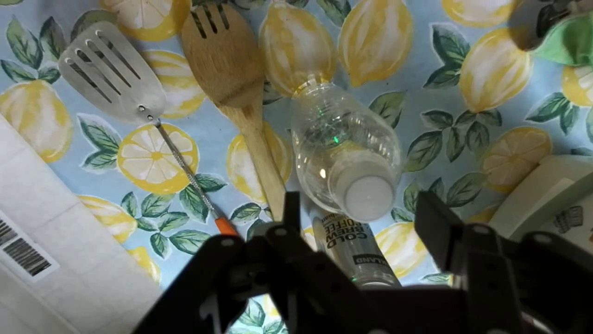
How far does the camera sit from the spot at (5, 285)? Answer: approx. 124.2 centimetres
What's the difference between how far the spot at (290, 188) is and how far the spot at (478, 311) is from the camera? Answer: approx. 29.1 centimetres
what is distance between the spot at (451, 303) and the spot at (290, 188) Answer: approx. 28.2 centimetres
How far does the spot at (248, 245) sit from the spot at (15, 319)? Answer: approx. 157.0 centimetres
